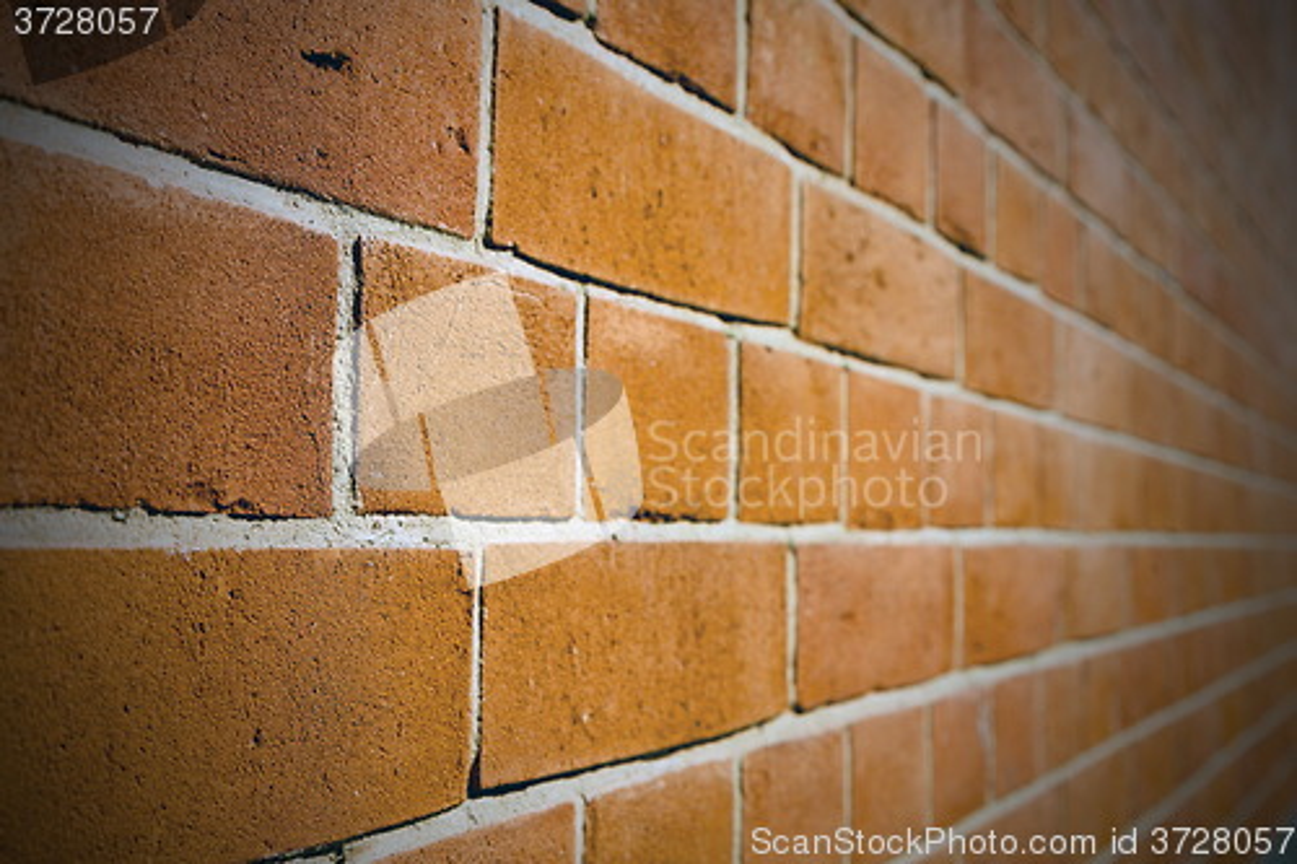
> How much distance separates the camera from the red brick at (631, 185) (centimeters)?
About 35.1 centimeters from the camera.
